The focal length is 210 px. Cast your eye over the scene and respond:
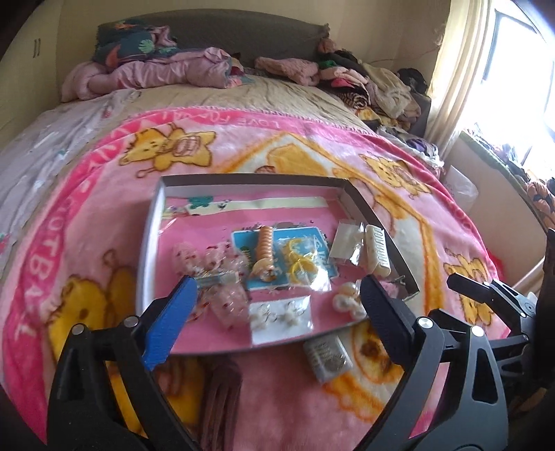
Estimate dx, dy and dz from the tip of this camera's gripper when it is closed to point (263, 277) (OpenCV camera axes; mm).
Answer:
(-15, 25, 92)

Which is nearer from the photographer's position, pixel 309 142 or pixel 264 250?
pixel 264 250

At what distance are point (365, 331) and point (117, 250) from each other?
30.7cm

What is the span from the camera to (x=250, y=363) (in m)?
0.164

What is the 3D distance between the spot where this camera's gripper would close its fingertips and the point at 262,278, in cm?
9.7

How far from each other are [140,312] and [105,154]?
0.377 meters

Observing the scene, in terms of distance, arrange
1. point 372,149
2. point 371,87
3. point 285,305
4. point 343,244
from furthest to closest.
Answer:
point 371,87 > point 372,149 > point 343,244 > point 285,305

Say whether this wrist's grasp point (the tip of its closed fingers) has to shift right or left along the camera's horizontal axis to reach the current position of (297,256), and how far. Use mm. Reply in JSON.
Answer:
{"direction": "right", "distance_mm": 23}

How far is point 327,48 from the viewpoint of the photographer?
137.0 cm

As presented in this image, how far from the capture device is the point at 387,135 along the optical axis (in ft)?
4.088

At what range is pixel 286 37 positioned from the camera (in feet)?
4.344

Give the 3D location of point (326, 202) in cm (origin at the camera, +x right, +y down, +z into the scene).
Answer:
(8.3, -3.3, 35.4)

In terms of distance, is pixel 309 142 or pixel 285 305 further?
pixel 309 142

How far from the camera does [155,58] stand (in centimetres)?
78.1

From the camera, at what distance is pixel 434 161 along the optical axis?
3.546 feet

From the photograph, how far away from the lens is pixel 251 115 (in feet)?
1.939

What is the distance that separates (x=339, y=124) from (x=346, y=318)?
2.486 feet

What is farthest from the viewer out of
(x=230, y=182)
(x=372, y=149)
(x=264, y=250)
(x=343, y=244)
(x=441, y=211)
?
(x=372, y=149)

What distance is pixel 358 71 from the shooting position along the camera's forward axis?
51.96 inches

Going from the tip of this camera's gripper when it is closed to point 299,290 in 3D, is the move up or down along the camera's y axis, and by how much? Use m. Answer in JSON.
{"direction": "down", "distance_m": 0.036}

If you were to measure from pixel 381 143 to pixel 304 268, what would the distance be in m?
0.641

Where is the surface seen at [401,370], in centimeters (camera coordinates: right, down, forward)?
(14.7, 17.5, 17.4)

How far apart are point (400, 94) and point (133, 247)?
191.5 cm

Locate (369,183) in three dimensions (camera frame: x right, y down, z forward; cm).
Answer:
(20.4, -8.4, 43.6)

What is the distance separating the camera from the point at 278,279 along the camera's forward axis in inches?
8.99

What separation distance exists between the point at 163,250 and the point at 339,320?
0.213 metres

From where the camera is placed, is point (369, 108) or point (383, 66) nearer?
point (369, 108)
